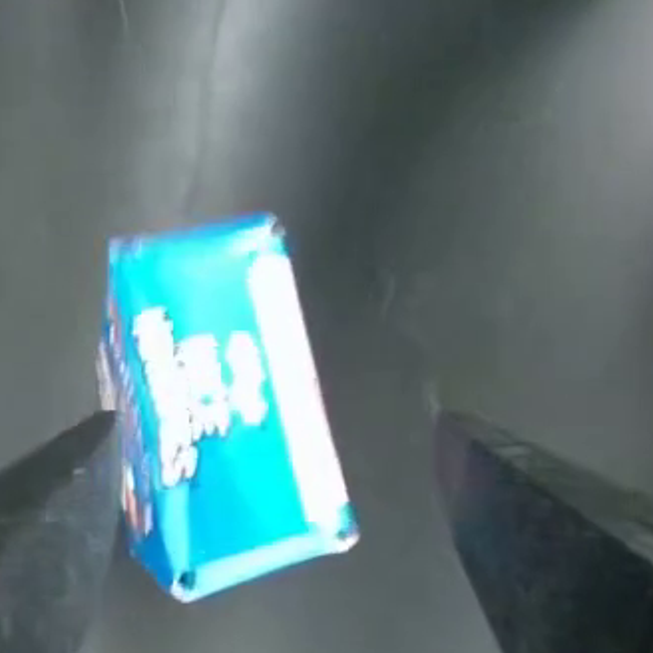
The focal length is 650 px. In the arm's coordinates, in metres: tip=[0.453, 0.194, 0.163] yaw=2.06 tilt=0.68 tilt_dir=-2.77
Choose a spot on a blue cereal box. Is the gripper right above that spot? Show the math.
Blue cereal box: pixel (233, 494)
Going straight down, the gripper lands at: (272, 460)
Error right in the picture ~ -0.008 m
Error up in the picture ~ -0.007 m
Picture right, in the arm's axes = (cos(yaw), sin(yaw)) = (cos(2.06), sin(2.06)) = (-0.470, 0.883)
Picture up, in the arm's axes = (-sin(yaw), cos(yaw)) = (-0.883, -0.470)
Move = error right * picture right + error up * picture up = -0.008 * (-0.470, 0.883) + (-0.007) * (-0.883, -0.470) = (0.010, -0.004) m
New position = tip + move = (0.453, 0.194) + (0.010, -0.004) = (0.463, 0.190) m
Distance to move = sqrt(0.010**2 + (-0.004)**2) = 0.011 m
Lined up (within 0.02 m)? 0.011 < 0.02, so yes
